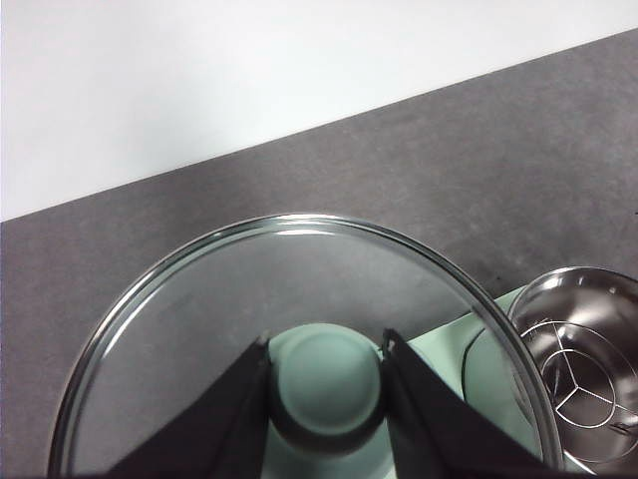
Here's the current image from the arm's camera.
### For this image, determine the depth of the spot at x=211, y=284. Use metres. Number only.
0.173

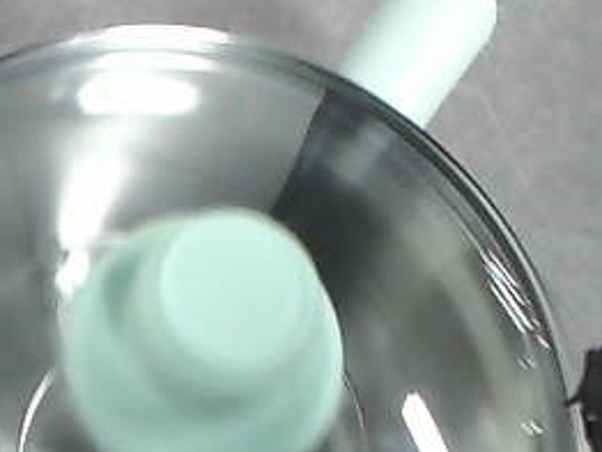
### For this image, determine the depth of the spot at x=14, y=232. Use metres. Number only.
0.213

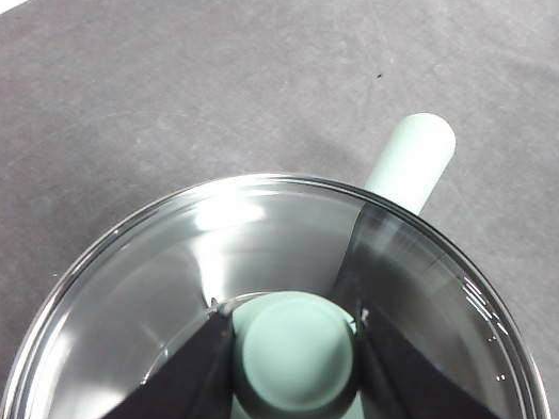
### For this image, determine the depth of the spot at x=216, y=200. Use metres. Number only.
0.174

